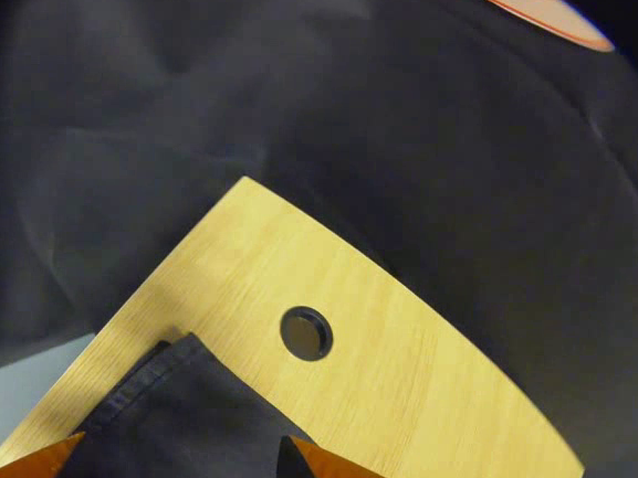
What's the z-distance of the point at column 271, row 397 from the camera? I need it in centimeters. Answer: 26.2cm
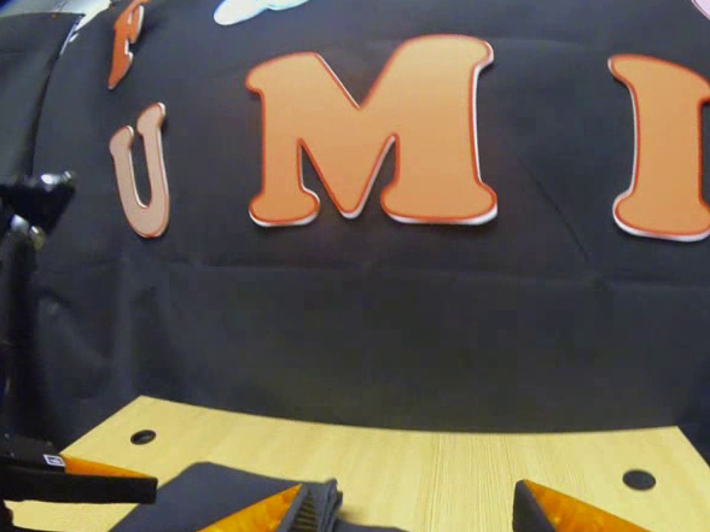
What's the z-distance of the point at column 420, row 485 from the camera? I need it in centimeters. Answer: 42.3cm
